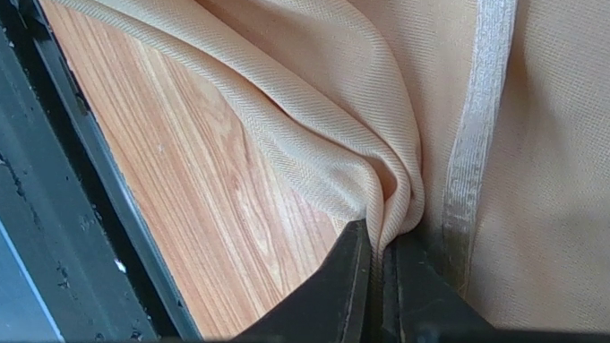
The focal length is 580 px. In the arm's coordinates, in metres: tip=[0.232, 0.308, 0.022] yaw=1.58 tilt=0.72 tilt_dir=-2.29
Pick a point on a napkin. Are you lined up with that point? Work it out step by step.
Napkin: at (384, 237)
Going straight down, the gripper lands at: (398, 214)
Error right in the image ≈ 0.014 m, ignoring height (the point only appears left of the landing spot because of the viewpoint)
Error up in the image ≈ 0.011 m, ignoring height (the point only appears below the landing spot because of the viewpoint)
Image right, in the arm's axes = (cos(yaw), sin(yaw)) = (cos(1.58), sin(1.58)) = (-0.009, 1.000)
Image up, in the arm's axes = (-sin(yaw), cos(yaw)) = (-1.000, -0.009)
Move = error right × image right + error up × image up = 0.014 × (-0.009, 1.000) + 0.011 × (-1.000, -0.009) = (-0.011, 0.014) m
Target = tip + move = (0.232, 0.308) + (-0.011, 0.014) = (0.221, 0.322) m
Distance to move = √((-0.011)² + 0.014²) = 0.018 m
Lined up (within 0.02 m)? 0.018 < 0.02, so yes
